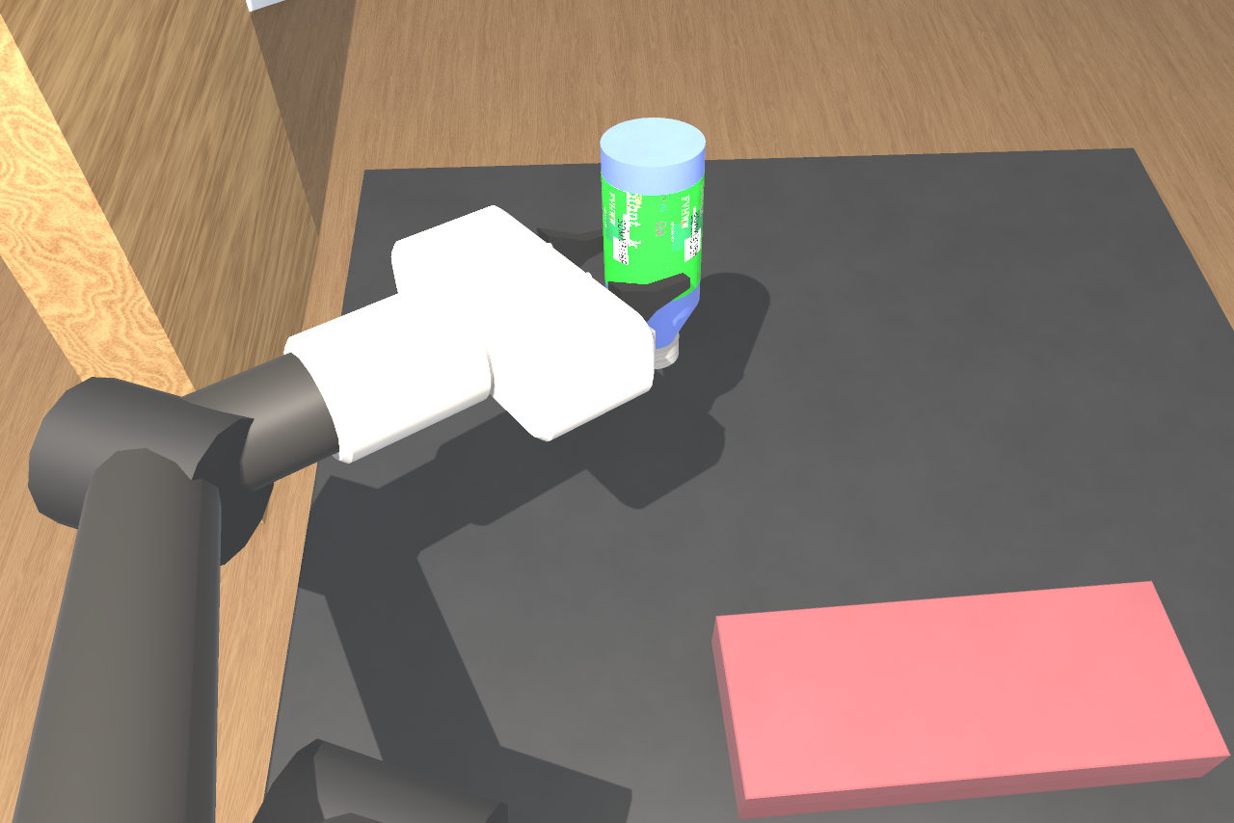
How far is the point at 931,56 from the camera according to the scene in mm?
2237

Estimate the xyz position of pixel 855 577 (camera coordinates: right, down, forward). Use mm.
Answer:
(147, 103, 637)

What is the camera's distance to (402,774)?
0.36m

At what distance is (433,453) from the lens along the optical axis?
2.277 feet

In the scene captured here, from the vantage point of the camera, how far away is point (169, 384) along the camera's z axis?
4.115ft

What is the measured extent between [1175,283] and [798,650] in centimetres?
45.7

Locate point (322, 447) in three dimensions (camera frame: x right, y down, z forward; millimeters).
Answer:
(-128, 16, 450)

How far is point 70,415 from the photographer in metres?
0.41

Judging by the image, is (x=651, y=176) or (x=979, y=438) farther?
(x=979, y=438)

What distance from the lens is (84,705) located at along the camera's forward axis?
0.937 feet

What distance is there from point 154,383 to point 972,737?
3.448 feet

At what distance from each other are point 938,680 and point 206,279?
1.08 meters

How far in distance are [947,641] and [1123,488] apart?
19.8cm

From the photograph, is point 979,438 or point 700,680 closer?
point 700,680

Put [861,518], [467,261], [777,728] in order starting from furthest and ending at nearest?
[861,518], [777,728], [467,261]

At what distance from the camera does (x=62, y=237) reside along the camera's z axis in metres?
1.06

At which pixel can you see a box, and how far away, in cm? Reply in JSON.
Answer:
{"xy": [957, 699], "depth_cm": 55.2}

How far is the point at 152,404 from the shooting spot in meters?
0.42
